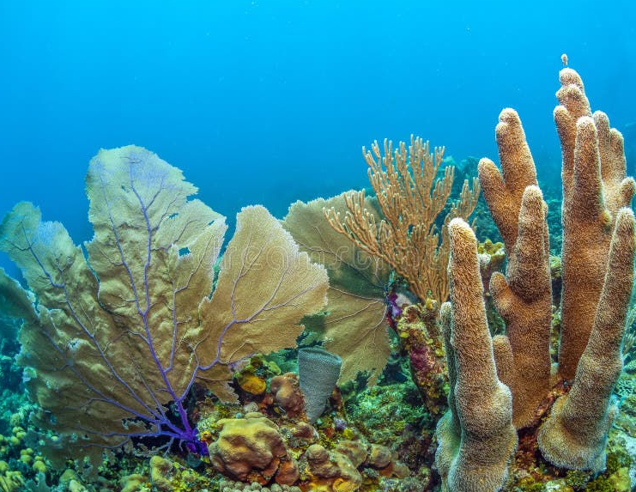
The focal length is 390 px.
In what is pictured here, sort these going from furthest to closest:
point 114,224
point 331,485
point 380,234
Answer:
point 380,234 > point 114,224 > point 331,485

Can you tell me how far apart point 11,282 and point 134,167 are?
1306 millimetres

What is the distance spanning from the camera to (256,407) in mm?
3347

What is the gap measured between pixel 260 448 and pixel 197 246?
1714mm

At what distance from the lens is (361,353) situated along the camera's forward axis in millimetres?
4840

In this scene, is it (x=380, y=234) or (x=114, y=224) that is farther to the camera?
(x=380, y=234)

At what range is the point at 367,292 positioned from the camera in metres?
4.97

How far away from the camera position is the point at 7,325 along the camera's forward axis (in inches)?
350

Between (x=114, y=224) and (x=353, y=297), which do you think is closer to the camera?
(x=114, y=224)

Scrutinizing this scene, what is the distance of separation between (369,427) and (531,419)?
208 cm

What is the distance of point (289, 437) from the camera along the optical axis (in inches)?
118

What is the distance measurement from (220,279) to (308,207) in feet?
7.03

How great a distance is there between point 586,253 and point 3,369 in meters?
10.2

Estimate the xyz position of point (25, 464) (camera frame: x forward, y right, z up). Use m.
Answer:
(3.92, -2.87, -2.14)

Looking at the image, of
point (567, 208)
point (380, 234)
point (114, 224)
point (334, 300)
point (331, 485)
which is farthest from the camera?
point (334, 300)

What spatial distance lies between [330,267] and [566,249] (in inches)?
130

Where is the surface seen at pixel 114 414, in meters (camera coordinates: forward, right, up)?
(3.33, -1.70, -1.41)

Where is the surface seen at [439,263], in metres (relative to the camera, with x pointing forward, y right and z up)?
(4.43, 1.38, -0.20)

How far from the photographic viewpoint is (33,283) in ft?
10.6

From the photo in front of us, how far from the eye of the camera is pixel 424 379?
3.20m

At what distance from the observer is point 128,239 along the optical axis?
130 inches

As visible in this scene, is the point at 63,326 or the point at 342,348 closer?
the point at 63,326

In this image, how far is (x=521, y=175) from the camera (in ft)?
7.18
